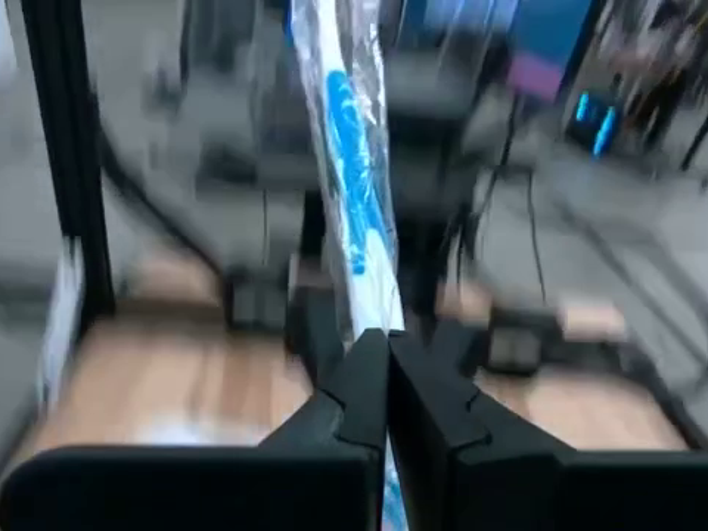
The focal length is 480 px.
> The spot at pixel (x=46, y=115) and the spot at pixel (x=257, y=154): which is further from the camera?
The spot at pixel (x=257, y=154), I'd say.
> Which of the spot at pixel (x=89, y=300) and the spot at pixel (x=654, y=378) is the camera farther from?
That's the spot at pixel (x=654, y=378).
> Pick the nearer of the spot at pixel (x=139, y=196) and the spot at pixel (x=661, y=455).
The spot at pixel (x=661, y=455) is nearer.
